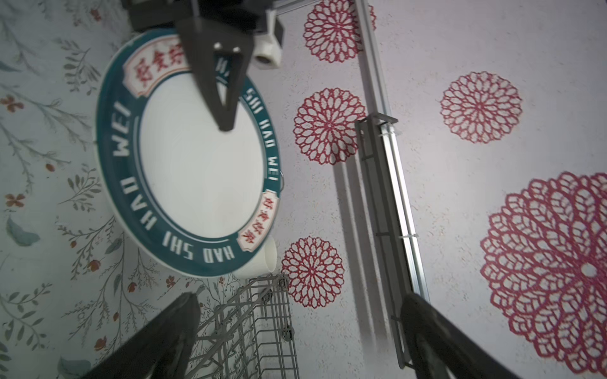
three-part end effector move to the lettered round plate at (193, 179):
4 inches to the left, 0 inches up, 4 inches forward
